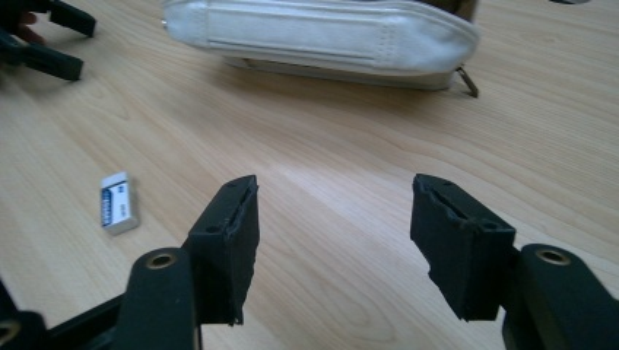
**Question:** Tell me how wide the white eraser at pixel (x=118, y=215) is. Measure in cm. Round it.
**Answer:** 2 centimeters

